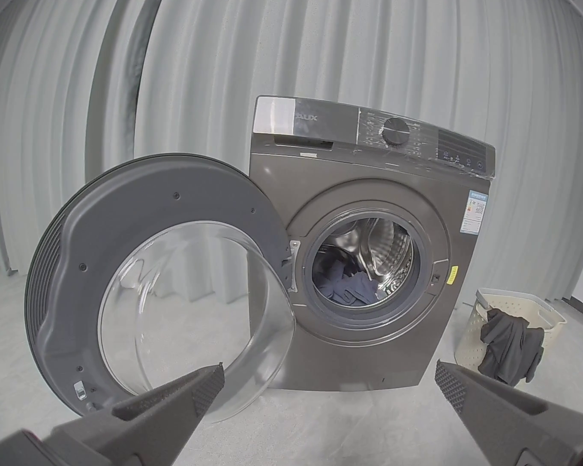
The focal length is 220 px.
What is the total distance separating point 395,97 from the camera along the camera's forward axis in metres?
0.872

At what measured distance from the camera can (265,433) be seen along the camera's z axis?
0.490 meters

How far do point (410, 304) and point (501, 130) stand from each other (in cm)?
116.2

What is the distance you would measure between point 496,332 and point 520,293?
394 millimetres

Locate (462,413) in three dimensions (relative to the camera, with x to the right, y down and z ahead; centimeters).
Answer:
(6.7, 7.3, 5.5)

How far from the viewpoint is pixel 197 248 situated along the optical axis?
295mm

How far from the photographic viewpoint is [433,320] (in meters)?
0.531

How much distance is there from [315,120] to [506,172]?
126.0cm

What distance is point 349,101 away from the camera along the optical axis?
90.0 centimetres

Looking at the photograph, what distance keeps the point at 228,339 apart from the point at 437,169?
1.844 feet

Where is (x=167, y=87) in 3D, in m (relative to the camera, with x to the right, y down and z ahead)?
(-0.581, -0.667, 0.872)

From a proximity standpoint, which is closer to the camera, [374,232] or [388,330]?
[388,330]

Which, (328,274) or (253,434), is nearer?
(253,434)

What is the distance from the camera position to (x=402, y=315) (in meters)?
0.538

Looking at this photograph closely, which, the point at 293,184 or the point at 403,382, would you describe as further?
the point at 403,382

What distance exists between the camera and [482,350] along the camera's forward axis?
21.58 inches

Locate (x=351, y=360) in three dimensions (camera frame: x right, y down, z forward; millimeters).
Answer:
(171, 382, 580)

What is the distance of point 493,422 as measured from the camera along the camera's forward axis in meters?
0.039

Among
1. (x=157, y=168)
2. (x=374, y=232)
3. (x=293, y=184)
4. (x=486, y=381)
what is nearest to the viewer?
(x=486, y=381)

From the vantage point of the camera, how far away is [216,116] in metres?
0.922

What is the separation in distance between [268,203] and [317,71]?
81.0cm

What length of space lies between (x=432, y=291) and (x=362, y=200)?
0.324 meters

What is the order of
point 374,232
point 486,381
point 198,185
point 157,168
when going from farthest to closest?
point 374,232 → point 198,185 → point 157,168 → point 486,381
